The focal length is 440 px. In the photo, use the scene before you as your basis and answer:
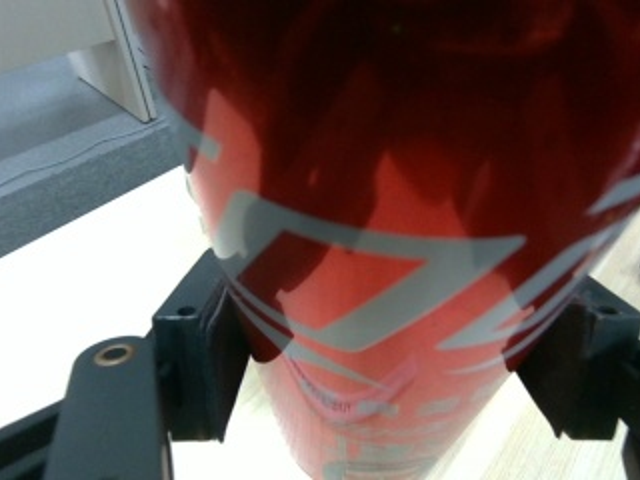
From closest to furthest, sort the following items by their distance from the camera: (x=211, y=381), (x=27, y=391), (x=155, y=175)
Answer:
(x=211, y=381) → (x=27, y=391) → (x=155, y=175)

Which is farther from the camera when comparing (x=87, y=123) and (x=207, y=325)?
(x=87, y=123)

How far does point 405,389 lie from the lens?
0.213ft

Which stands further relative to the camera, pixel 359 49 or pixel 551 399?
pixel 551 399

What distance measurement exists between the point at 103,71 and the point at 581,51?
207.2 cm

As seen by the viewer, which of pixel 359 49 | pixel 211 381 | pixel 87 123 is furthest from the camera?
pixel 87 123

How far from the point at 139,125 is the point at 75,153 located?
26.2cm

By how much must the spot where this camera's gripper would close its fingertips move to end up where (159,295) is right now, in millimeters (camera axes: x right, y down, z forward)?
(-150, 39, 258)

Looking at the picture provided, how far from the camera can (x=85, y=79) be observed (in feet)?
6.513

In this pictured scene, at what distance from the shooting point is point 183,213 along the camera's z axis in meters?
0.441

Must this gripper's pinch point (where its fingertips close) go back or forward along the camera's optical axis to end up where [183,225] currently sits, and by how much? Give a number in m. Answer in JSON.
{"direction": "forward", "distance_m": 0.316}

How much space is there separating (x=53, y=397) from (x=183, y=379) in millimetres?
300

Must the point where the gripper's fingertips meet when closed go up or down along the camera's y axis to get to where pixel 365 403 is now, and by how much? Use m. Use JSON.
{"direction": "down", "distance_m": 0.019}

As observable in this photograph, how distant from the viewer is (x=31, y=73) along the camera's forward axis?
2035 millimetres

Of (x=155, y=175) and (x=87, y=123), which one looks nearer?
(x=155, y=175)

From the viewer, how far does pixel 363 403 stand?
0.070 metres

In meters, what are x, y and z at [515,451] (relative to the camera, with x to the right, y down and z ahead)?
(0.132, 0.143, 0.285)

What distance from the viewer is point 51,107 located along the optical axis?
6.023 feet

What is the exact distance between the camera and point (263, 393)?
312 millimetres

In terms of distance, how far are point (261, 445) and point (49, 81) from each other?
2.223 m

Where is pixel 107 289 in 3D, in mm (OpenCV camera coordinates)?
(-179, 41, 374)

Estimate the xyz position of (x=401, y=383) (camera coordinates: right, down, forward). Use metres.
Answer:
(0.012, 0.021, 0.064)

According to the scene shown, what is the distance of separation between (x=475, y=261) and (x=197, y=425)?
0.186ft

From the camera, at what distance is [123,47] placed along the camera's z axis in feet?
5.066

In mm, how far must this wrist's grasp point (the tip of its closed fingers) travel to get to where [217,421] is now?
55

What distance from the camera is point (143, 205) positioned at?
0.448 metres
